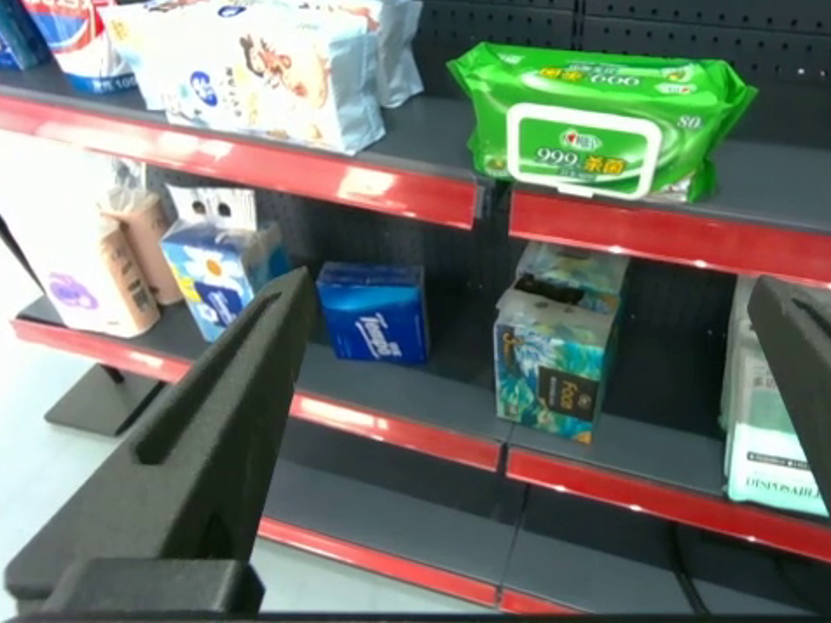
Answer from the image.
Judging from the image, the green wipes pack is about 18 centimetres long.
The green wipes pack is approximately 11 centimetres in width.
